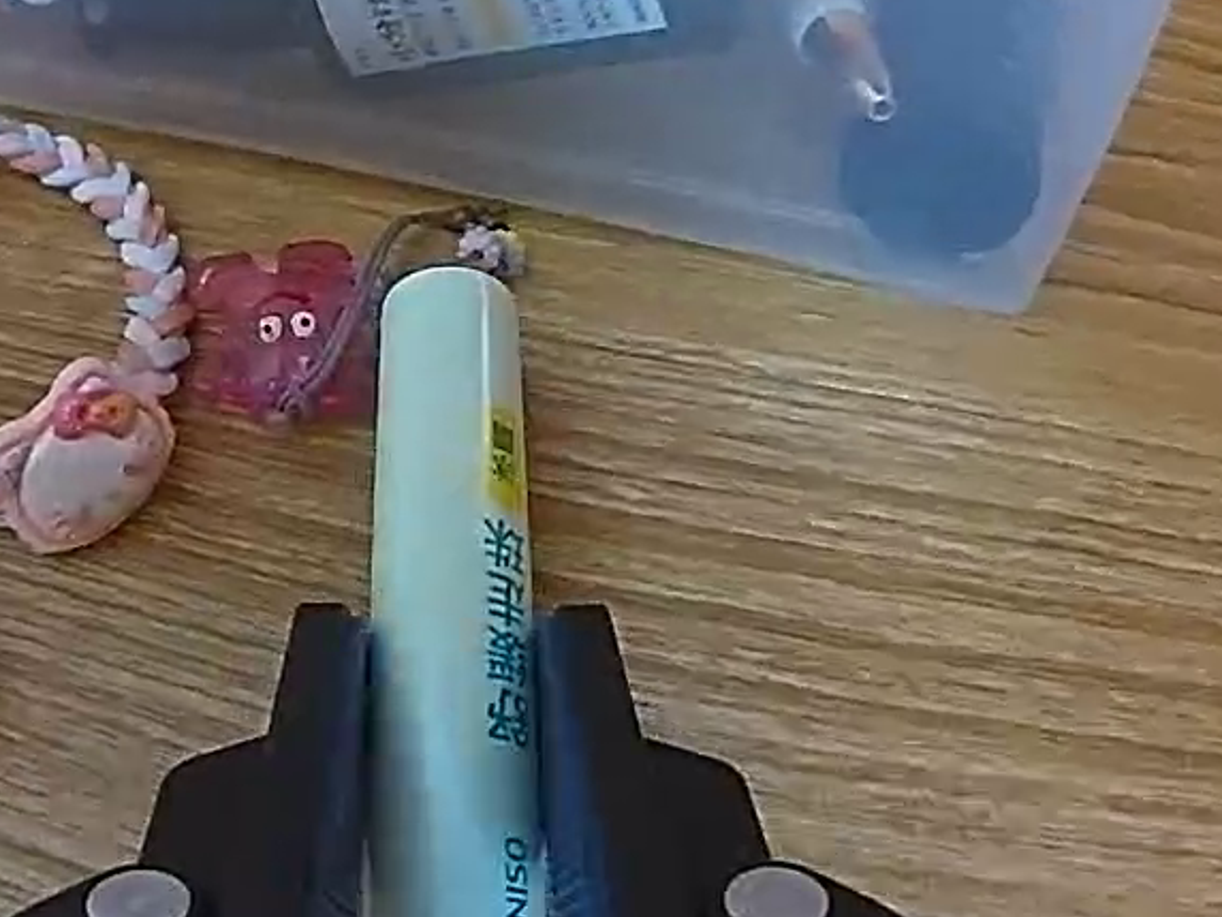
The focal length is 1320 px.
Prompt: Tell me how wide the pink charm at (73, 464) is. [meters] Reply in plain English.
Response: Somewhere near 0.022 m.

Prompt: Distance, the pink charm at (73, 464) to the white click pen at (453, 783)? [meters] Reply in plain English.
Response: Just about 0.058 m.

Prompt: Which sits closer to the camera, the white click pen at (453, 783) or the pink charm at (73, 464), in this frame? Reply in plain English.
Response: The white click pen, by the look of it.

